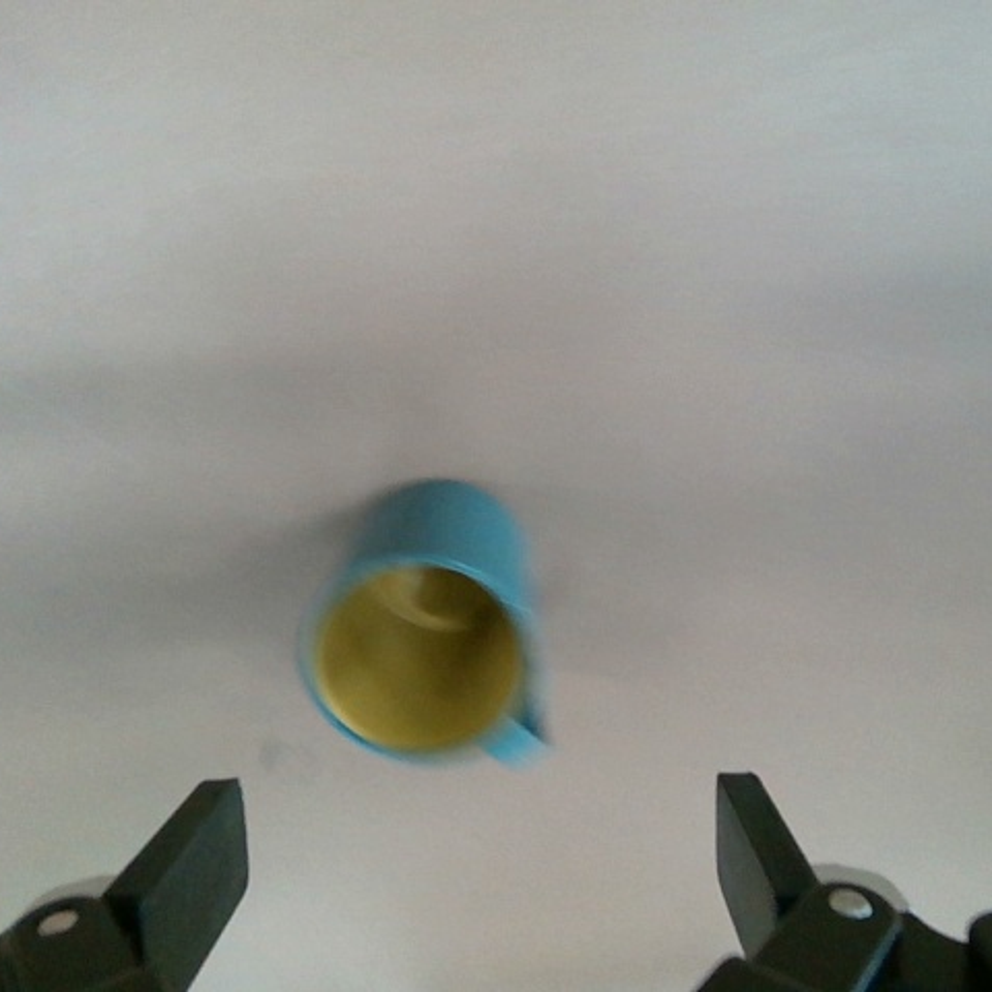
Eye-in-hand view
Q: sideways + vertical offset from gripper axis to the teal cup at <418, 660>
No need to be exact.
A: It's 4 centimeters to the left and 3 centimeters down in the gripper's frame.
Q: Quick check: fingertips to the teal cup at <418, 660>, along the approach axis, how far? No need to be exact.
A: The teal cup at <418, 660> is 19 centimeters ahead.
